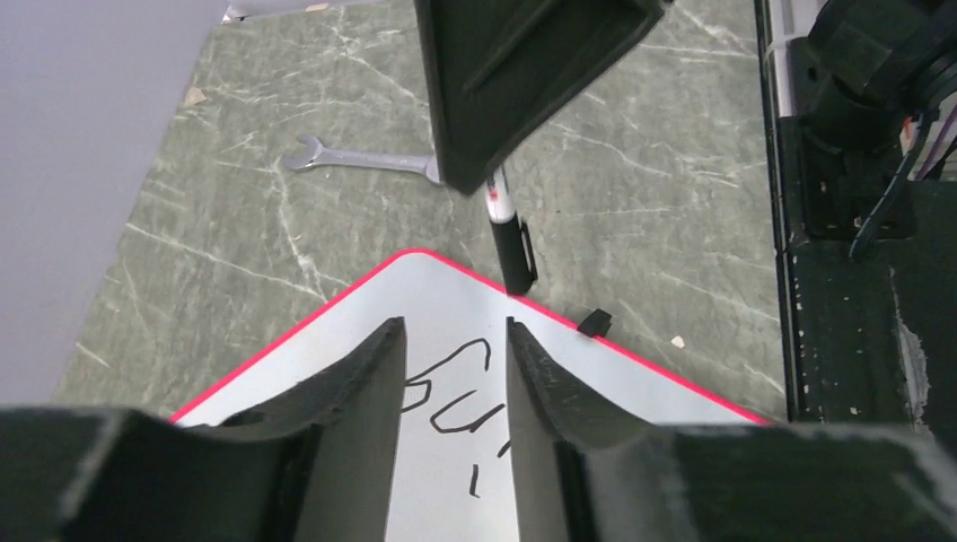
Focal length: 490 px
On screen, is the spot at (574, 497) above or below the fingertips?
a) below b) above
a

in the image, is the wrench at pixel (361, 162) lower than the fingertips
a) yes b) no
b

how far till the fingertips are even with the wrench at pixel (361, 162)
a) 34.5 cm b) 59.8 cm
a

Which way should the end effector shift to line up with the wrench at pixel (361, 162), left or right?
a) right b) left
b

